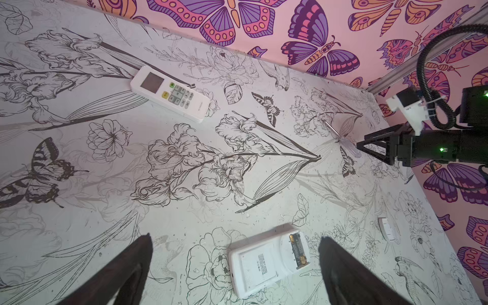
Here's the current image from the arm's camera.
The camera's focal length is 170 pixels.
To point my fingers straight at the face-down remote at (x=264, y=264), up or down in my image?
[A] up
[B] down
[B] down
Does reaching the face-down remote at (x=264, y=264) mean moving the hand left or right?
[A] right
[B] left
[A] right
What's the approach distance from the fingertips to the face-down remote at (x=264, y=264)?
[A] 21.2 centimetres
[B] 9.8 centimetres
[B] 9.8 centimetres
